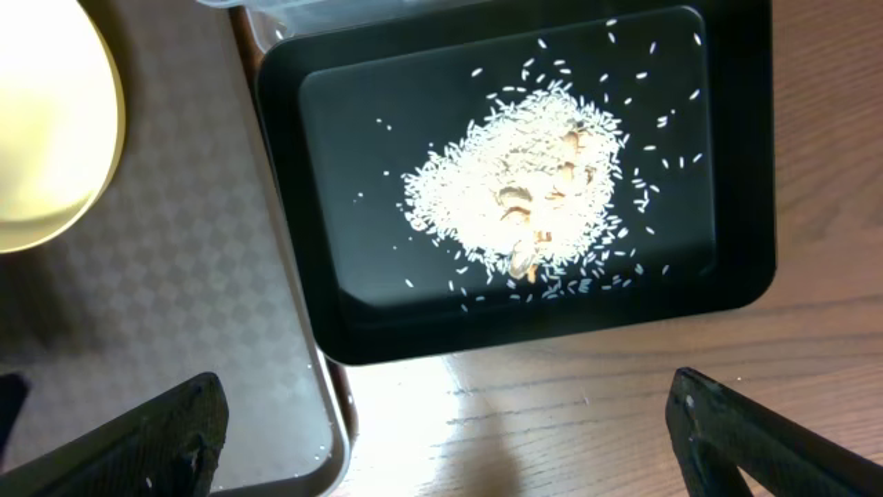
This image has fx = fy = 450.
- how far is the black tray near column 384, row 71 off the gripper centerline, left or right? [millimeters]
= left 34
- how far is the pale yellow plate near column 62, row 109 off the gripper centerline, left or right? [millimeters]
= left 236
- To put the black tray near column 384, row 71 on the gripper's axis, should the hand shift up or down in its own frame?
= up
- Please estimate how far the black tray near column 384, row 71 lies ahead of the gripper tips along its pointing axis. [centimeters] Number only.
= 22.0
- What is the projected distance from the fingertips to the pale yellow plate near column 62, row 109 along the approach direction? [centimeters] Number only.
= 21.5
